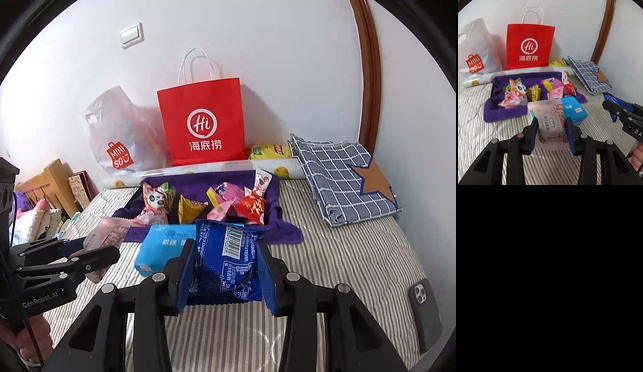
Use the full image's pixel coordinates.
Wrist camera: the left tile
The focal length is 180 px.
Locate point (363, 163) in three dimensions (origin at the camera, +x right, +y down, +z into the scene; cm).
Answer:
(40.7, -10.2, 39.0)

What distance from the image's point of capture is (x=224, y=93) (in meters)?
0.384

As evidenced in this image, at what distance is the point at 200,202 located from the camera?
1.221 feet

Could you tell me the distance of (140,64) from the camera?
0.410 metres

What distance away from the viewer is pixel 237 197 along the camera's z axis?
0.321 metres

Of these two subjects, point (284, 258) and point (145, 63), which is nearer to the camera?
point (284, 258)

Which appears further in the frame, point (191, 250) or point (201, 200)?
point (201, 200)

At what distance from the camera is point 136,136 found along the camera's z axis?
0.446m

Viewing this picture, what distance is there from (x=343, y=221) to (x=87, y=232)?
598mm

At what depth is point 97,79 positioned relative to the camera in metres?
0.422

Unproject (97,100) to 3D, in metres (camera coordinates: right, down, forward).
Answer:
(-0.353, -0.270, 0.335)

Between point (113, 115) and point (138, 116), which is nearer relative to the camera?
point (113, 115)

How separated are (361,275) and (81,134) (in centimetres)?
106.2

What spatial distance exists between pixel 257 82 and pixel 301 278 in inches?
21.57

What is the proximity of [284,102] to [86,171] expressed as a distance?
95.8cm

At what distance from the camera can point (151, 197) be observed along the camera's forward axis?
31.0cm

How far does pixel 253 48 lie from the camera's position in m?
0.376
